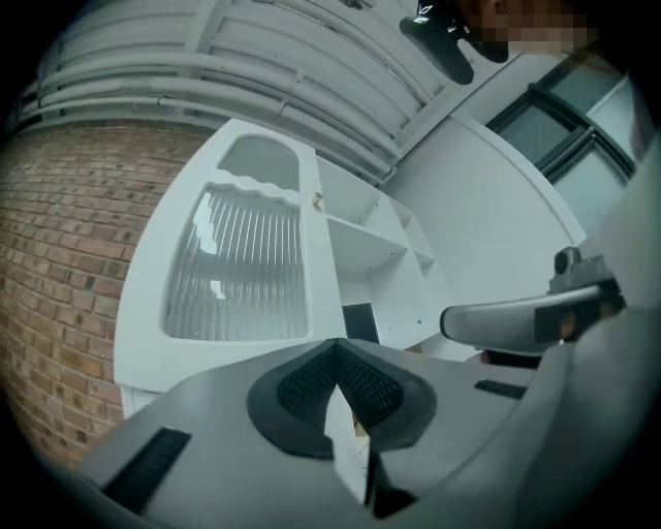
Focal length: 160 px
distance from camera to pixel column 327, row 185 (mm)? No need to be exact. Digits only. 613
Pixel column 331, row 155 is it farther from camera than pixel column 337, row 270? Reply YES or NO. YES.
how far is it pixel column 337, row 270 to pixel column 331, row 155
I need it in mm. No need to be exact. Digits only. 951
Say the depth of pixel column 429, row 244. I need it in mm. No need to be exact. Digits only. 754
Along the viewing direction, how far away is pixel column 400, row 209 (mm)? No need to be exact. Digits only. 789
